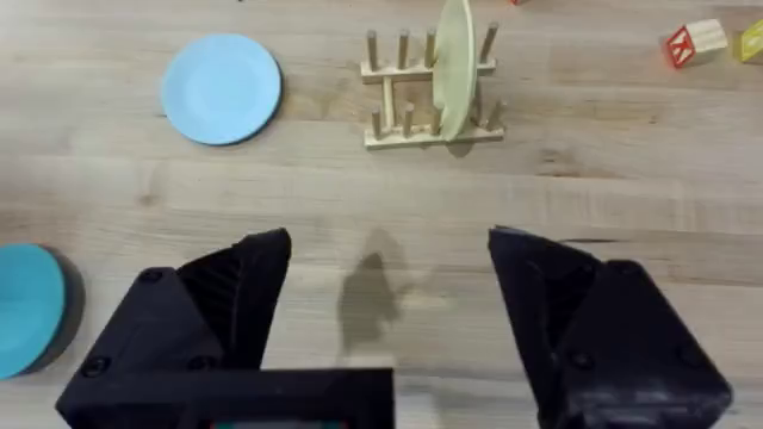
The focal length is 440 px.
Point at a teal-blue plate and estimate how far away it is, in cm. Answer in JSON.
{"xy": [24, 309], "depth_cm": 38.4}
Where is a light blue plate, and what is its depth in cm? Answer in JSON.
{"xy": [223, 86], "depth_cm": 42.2}
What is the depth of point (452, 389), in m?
0.36
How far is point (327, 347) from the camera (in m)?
0.38
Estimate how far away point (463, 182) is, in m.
0.40
